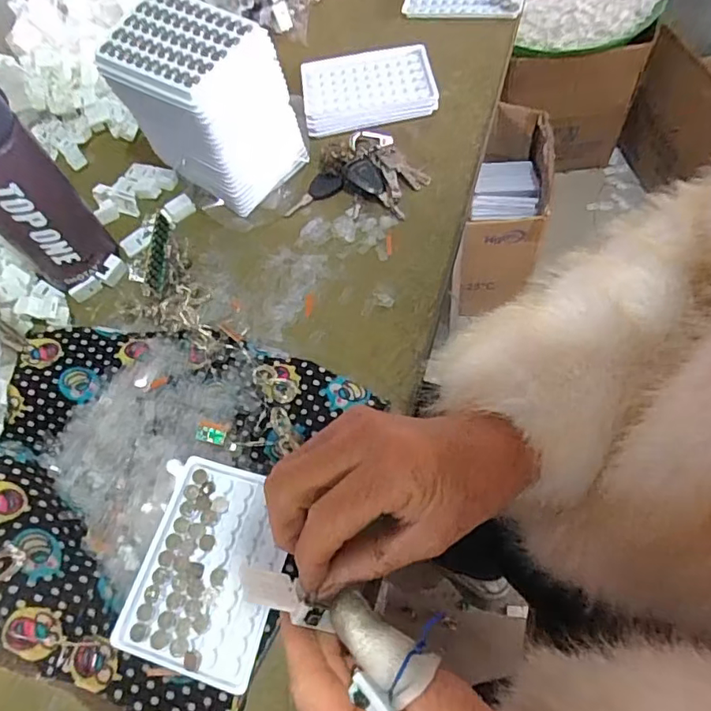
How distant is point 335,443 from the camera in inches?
9.66

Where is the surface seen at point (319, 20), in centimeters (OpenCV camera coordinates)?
(-4.6, -41.9, 68.8)

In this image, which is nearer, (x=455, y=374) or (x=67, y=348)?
(x=455, y=374)

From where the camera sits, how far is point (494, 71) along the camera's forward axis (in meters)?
0.57

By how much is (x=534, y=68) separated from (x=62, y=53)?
0.87 metres

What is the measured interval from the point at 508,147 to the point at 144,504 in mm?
1022

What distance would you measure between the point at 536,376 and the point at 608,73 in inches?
44.24

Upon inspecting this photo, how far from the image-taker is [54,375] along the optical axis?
430 mm

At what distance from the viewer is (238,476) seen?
38.0 centimetres

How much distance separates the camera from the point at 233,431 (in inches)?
16.03

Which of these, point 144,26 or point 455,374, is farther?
point 144,26

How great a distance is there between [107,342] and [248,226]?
0.17 metres

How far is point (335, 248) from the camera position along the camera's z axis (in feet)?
1.58

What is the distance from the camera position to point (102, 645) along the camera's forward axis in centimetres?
33.3

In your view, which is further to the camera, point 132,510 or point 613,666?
point 132,510

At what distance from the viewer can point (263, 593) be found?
23.5cm

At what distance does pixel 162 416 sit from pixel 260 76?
0.29m

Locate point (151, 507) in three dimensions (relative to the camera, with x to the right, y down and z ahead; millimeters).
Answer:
(-147, 109, 378)

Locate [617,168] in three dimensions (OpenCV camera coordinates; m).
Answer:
(0.622, -0.445, 1.338)

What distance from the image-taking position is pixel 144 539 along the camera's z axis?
0.37 metres

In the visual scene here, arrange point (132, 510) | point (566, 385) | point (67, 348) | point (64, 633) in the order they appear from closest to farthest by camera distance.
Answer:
point (566, 385)
point (64, 633)
point (132, 510)
point (67, 348)

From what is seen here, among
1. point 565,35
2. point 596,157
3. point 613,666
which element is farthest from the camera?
point 596,157

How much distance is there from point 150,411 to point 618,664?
13.64 inches
